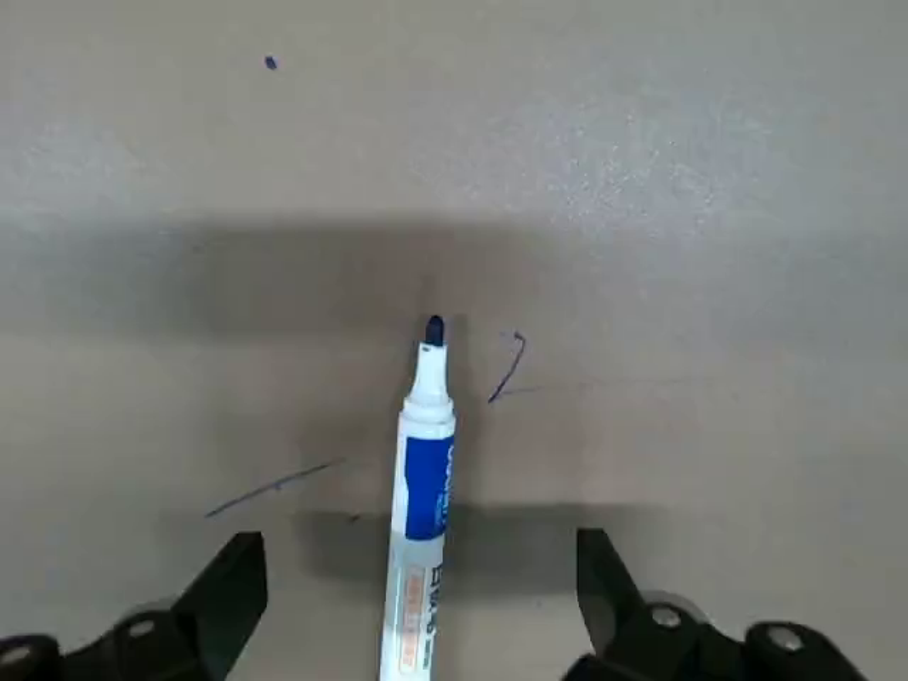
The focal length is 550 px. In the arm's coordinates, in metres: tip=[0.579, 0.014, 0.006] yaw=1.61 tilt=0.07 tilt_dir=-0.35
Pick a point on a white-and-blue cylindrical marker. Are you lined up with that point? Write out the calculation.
White-and-blue cylindrical marker: at (423, 525)
Where the gripper would land: (425, 535)
Error right in the picture: about 0.000 m
Error up in the picture: about 0.009 m
Picture right, in the arm's axes = (cos(yaw), sin(yaw)) = (cos(1.61), sin(1.61)) = (-0.039, 0.999)
Picture up, in the arm's axes = (-sin(yaw), cos(yaw)) = (-0.999, -0.039)
Move = error right * picture right + error up * picture up = 0.000 * (-0.039, 0.999) + 0.009 * (-0.999, -0.039) = (-0.009, 0.000) m
Target = tip + move = (0.579, 0.014) + (-0.009, 0.000) = (0.570, 0.014) m
Length of the move = sqrt((-0.009)^2 + 0.000^2) = 0.009 m
Lined up (within 0.02 m)? 0.009 < 0.02, so yes
